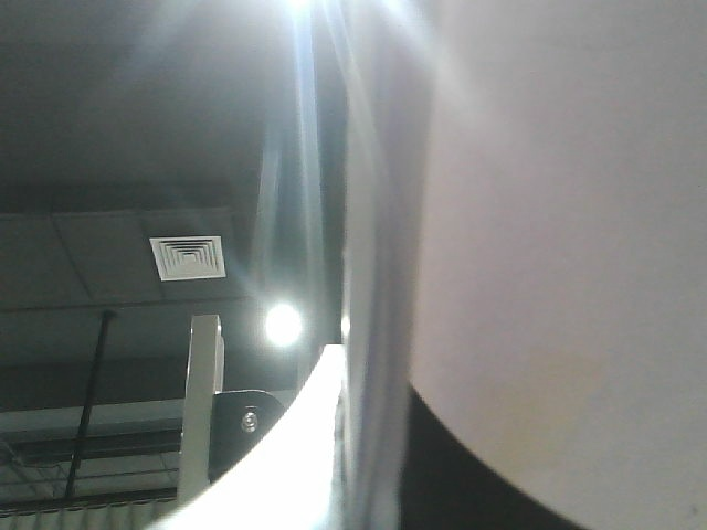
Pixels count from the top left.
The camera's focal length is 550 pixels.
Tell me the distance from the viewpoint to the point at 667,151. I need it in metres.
0.086 m
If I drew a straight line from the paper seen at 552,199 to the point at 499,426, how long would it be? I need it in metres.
0.042 m
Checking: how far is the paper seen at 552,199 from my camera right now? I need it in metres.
0.090 m
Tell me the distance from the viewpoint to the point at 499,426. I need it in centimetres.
10.0 cm
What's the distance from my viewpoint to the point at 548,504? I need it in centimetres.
10.1 cm
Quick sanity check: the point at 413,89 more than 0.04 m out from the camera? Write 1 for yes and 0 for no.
1
